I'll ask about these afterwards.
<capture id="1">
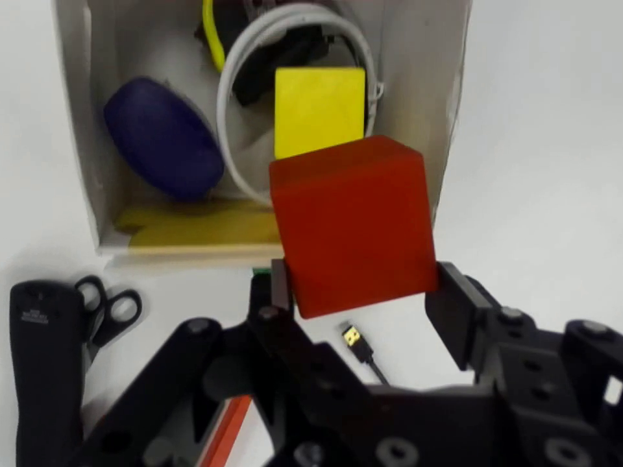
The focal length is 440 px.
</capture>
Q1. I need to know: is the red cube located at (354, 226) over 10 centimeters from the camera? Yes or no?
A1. yes

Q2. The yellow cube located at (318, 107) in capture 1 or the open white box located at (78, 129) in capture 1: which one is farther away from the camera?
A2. the yellow cube

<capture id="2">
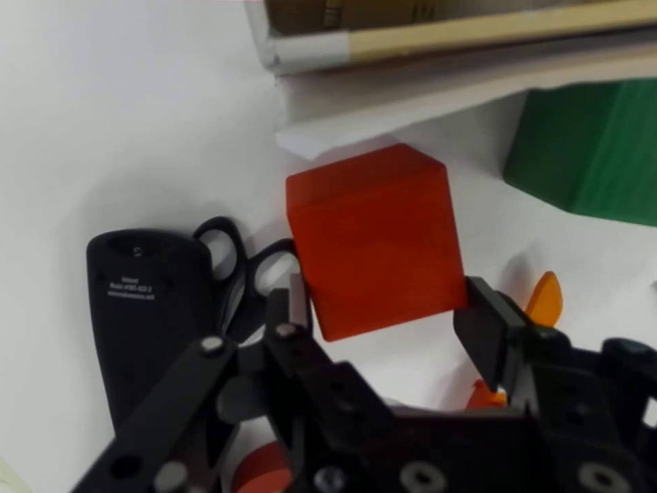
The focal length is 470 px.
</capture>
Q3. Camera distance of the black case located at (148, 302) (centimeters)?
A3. about 16.8 centimeters

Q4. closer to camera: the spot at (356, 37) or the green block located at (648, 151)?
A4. the spot at (356, 37)

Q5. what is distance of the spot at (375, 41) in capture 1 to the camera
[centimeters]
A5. about 29.9 centimeters

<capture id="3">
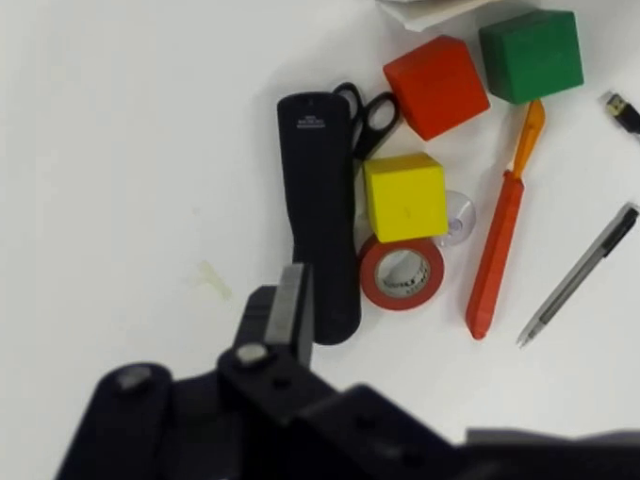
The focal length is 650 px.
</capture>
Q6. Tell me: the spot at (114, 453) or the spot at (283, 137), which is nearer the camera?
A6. the spot at (114, 453)

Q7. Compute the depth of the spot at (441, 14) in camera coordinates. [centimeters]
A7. about 34.6 centimeters

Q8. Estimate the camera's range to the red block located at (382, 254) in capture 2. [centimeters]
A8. about 15.6 centimeters

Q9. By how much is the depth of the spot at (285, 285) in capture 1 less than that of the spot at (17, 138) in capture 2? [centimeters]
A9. 3.2 centimeters

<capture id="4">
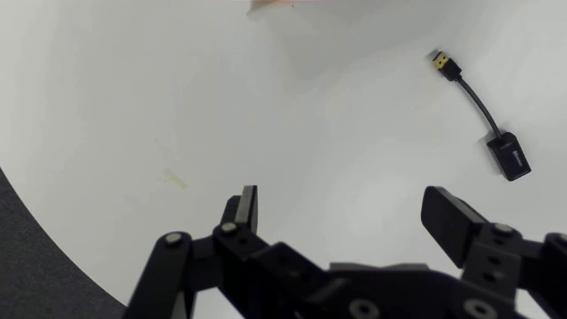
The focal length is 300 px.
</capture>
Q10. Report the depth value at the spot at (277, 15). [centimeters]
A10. about 28.8 centimeters

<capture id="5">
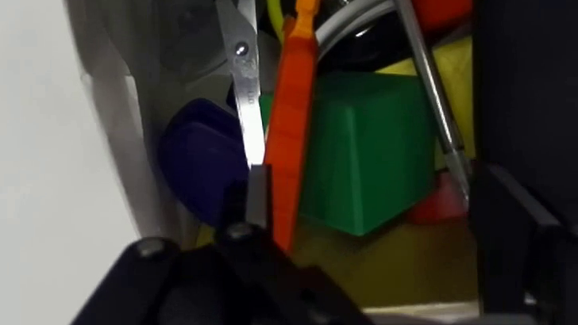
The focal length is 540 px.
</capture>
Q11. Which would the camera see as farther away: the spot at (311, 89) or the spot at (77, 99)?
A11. the spot at (77, 99)

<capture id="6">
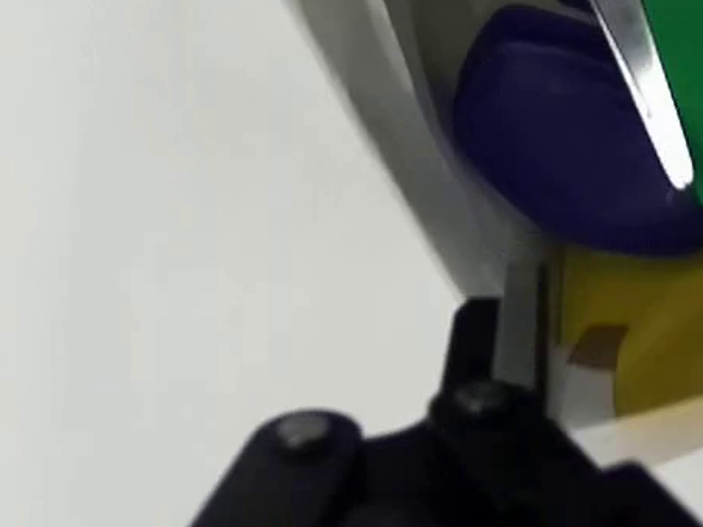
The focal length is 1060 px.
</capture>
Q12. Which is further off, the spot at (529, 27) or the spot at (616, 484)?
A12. the spot at (529, 27)

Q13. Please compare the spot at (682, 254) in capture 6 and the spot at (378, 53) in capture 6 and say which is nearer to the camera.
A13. the spot at (378, 53) in capture 6

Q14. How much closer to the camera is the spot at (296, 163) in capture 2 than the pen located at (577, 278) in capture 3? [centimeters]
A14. 33.6 centimeters

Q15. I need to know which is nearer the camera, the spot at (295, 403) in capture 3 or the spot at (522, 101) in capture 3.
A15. the spot at (295, 403) in capture 3

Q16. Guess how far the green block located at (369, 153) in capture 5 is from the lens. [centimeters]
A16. about 19.3 centimeters

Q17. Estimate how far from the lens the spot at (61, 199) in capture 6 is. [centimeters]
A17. about 34.8 centimeters

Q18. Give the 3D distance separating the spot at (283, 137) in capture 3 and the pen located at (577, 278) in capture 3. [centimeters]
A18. about 27.2 centimeters

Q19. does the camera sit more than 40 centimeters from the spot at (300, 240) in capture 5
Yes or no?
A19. no

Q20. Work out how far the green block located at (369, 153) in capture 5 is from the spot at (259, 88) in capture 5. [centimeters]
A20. about 6.1 centimeters

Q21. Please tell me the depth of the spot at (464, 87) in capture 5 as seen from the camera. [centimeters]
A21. about 22.8 centimeters

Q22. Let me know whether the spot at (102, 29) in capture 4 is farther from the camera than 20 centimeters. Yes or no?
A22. yes

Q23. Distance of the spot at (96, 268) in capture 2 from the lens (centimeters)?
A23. about 17.0 centimeters

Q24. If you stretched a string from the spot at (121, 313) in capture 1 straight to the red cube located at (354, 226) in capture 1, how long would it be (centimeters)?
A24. about 24.2 centimeters

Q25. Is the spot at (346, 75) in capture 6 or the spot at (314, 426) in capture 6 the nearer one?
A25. the spot at (314, 426) in capture 6

